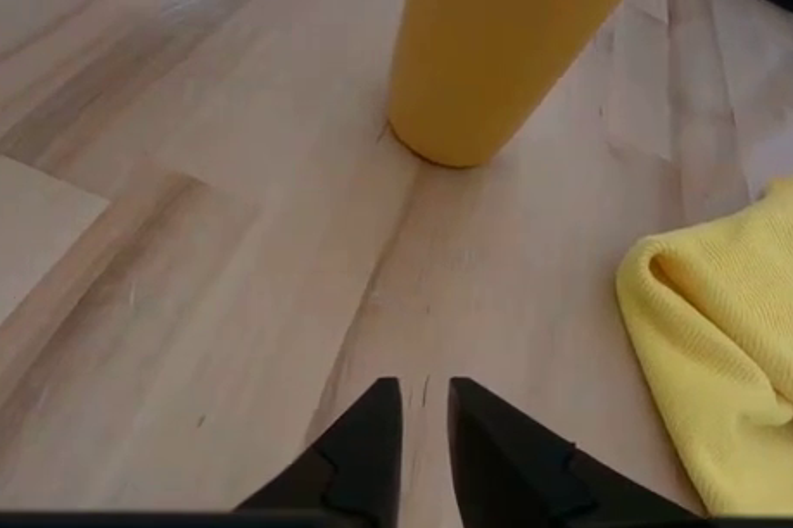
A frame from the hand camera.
Question: Which of the yellow cloth at (776,323) and the yellow-orange cup at (488,47) is closer to the fingertips of the robot arm? Tell me briefly.
Answer: Should be the yellow-orange cup.

